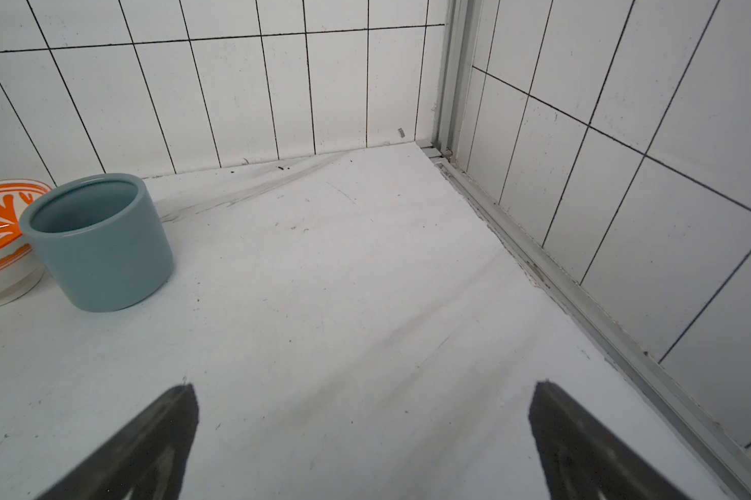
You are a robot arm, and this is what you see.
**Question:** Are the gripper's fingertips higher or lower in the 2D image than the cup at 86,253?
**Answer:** In the 2D image, the gripper's fingertips appear lower than the cup at 86,253.

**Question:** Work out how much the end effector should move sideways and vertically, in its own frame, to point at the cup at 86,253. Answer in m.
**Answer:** Move the gripper 0.179m to the left and 0.035m down.

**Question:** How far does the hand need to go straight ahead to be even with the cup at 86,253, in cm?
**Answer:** Roughly 12.3cm ahead of the tips.

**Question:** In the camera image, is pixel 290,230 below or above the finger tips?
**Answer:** In the camera image, pixel 290,230 is above the finger tips.

